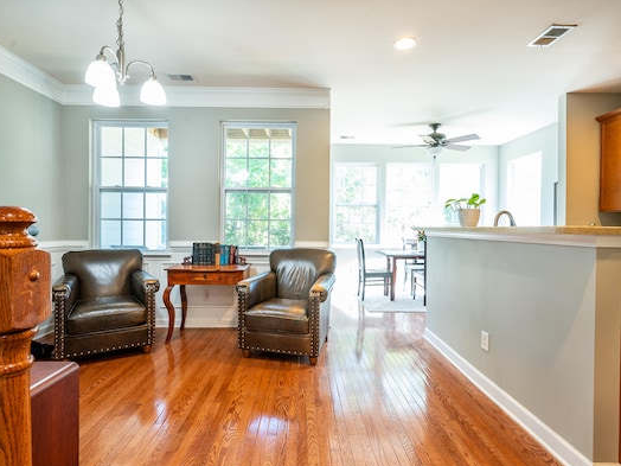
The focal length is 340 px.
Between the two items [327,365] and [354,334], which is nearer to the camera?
[327,365]

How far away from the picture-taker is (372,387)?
98.4 inches

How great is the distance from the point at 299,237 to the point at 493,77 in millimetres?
2738

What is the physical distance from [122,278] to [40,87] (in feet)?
7.31

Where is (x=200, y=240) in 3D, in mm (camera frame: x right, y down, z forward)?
(-1307, 83, 4006)

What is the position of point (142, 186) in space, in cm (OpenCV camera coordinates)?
(-201, -55, 402)

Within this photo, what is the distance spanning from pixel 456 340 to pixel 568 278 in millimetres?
1376

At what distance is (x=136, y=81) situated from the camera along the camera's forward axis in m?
3.72

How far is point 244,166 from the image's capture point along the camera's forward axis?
13.4 ft

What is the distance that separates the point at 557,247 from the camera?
1.78 m

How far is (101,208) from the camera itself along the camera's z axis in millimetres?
3998

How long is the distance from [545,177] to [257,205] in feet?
15.7

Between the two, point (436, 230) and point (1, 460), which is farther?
point (436, 230)

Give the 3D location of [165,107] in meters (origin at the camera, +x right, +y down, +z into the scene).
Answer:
(-1.71, -1.48, 3.94)

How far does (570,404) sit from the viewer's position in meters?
1.70

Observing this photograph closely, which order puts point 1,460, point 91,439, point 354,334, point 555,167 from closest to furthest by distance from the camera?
point 1,460 → point 91,439 → point 354,334 → point 555,167

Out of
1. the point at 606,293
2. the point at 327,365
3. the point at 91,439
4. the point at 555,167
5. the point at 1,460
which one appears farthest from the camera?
the point at 555,167

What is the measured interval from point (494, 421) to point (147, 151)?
4221 mm

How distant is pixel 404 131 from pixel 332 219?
209 centimetres

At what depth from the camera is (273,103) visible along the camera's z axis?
12.9ft

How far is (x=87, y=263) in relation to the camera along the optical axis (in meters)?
3.29

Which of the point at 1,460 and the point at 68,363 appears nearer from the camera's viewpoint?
the point at 1,460

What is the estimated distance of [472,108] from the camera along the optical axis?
462cm
